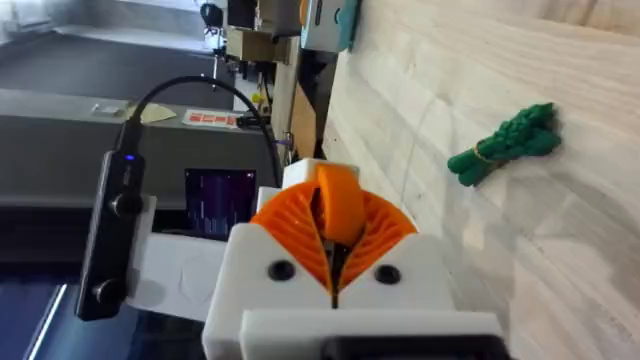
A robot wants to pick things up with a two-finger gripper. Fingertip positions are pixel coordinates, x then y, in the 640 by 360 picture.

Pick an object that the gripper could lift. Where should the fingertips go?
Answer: [[492, 126], [508, 183]]

